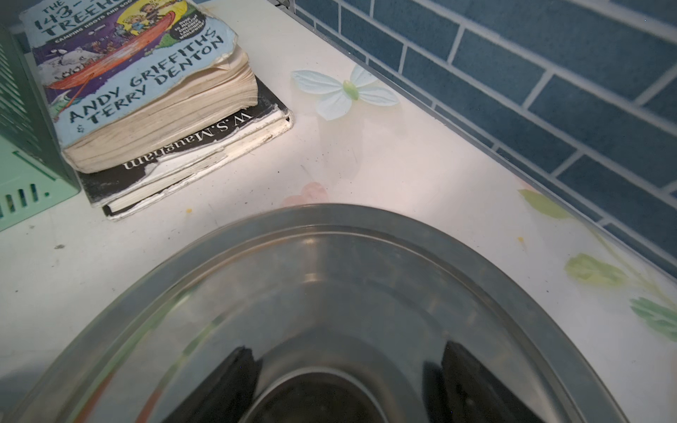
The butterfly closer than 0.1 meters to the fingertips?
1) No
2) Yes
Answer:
1)
